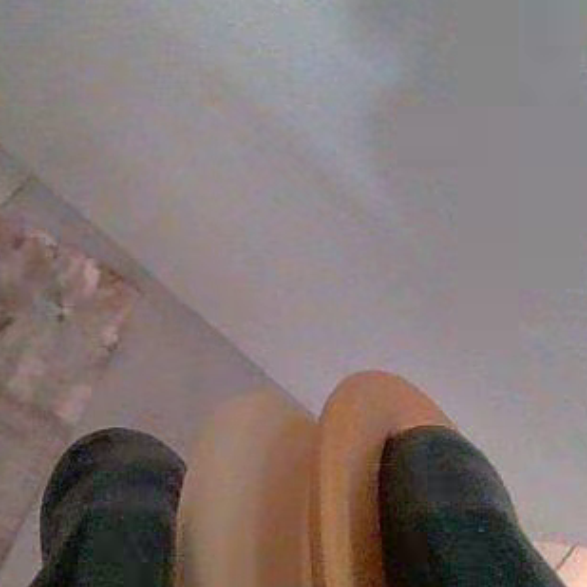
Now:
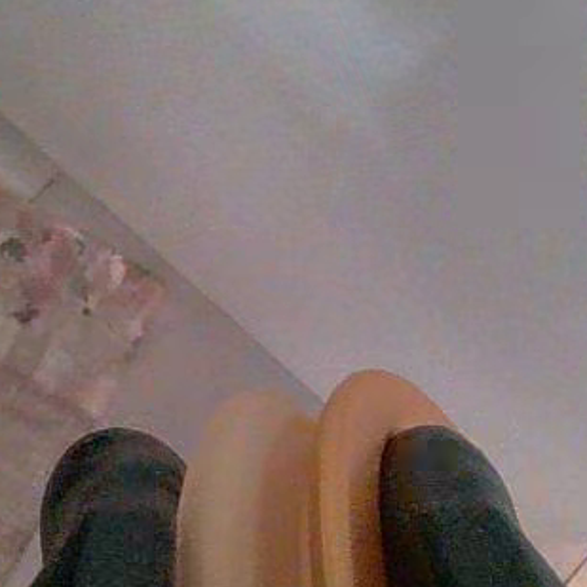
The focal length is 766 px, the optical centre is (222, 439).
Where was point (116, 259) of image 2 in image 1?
[90, 264]
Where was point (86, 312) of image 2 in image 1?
[60, 318]
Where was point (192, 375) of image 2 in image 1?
[169, 379]
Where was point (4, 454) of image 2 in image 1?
out of view
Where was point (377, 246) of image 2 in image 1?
[336, 260]
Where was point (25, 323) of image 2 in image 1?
out of view
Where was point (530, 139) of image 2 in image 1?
[471, 165]
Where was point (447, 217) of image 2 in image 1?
[399, 235]
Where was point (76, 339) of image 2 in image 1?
[52, 345]
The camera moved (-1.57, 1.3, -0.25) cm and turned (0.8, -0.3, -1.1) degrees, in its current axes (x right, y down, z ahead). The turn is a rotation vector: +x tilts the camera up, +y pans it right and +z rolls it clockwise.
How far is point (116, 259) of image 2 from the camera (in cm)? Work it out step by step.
In image 1: (90, 264)
Lens distortion: small
Corrected for the turn = (90, 264) rotated by (-0.8, 0.3, 1.1) degrees = (98, 273)
Disparity in x = 98 - 116 = -18 px
Pixels from centre = 98 - 222 = -124 px
Depth = (focal length * move right - pixels from centre * move ahead) / disparity = (766 * (-1.57) - (-124) * (-0.25)) / (-18) = (-1202.62 - 31) / (-18) = -1233.62 / (-18) = 68.5 cm
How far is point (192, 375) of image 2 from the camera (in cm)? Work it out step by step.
In image 1: (169, 379)
Lens distortion: small
Corrected for the turn = (169, 379) rotated by (-0.8, 0.3, 1.1) degrees = (174, 389)
Disparity in x = 174 - 192 = -18 px
Pixels from centre = 174 - 222 = -48 px
Depth = (focal length * move right - pixels from centre * move ahead) / disparity = (766 * (-1.57) - (-48) * (-0.25)) / (-18) = (-1202.62 - 12) / (-18) = -1214.62 / (-18) = 67.5 cm
